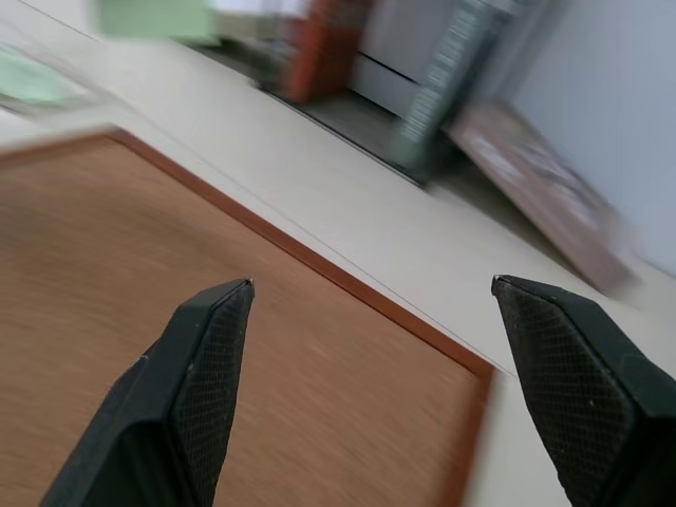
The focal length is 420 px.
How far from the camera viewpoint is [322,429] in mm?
222

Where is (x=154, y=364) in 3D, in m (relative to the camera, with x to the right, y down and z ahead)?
(-0.028, 0.017, 0.065)

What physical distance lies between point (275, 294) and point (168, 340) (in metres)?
0.22

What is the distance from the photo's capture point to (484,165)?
509 millimetres

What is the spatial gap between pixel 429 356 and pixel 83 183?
0.28 meters

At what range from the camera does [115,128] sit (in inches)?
15.68

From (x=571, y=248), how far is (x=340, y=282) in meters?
0.34

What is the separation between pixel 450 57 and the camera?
45.5 cm

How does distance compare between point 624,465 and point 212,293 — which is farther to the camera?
point 212,293

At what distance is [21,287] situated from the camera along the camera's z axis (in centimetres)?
22.5

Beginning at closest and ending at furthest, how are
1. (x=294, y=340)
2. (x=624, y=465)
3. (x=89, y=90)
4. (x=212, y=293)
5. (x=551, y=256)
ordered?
(x=624, y=465) → (x=212, y=293) → (x=294, y=340) → (x=89, y=90) → (x=551, y=256)

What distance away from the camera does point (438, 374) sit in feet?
0.92

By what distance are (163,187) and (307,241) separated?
0.13 meters

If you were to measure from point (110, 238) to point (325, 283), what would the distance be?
0.15 metres

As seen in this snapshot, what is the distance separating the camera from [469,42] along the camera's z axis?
0.44 metres

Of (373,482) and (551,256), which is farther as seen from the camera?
(551,256)

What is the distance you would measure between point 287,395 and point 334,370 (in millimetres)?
36

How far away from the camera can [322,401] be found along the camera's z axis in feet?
0.77

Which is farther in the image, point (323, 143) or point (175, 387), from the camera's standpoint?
point (323, 143)

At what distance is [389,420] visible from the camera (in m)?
0.24

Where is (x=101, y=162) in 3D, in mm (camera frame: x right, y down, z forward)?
(-186, -76, 333)

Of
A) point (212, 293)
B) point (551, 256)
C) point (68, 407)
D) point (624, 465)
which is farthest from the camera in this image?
point (551, 256)

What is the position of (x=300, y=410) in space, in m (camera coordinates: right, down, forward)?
(-0.016, 0.085, 0.226)
